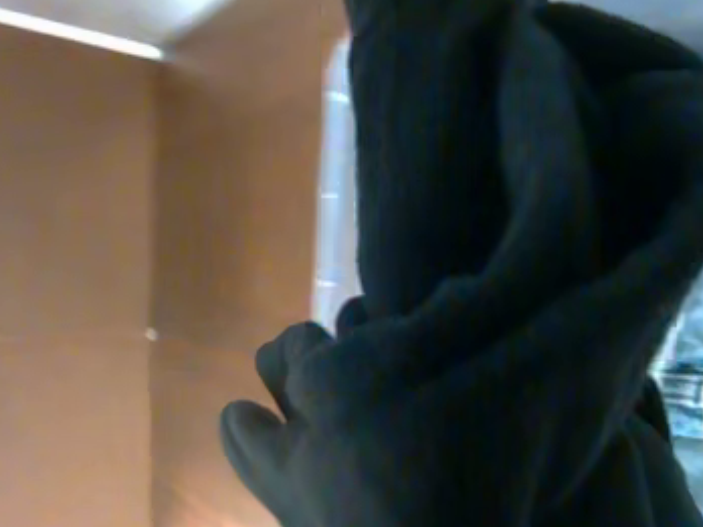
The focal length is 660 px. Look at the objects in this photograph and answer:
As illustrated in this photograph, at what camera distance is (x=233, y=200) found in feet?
2.593

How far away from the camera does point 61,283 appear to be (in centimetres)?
97.1

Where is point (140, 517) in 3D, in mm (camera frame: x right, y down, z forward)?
(-325, 396, 1028)

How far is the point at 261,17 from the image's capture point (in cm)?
74.0

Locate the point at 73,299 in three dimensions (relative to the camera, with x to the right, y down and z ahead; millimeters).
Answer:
(-395, 54, 979)

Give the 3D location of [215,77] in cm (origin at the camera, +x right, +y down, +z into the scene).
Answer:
(-16.4, -22.8, 83.9)

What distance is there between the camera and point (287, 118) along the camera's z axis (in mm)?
690

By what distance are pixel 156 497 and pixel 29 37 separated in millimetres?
675

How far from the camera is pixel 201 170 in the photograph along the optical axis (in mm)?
871

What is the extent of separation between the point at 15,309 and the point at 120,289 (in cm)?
14.0

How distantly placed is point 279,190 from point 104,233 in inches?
16.45

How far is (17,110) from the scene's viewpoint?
0.939 m

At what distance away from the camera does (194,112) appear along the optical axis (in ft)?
2.906

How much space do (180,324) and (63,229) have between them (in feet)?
0.735

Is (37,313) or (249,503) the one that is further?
(37,313)

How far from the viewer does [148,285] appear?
102.6cm

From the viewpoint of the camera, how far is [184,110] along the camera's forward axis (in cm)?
91.9

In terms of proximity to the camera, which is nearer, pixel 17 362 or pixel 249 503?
pixel 249 503

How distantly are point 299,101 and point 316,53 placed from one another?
4.9cm

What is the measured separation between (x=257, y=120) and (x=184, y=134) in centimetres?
21.1
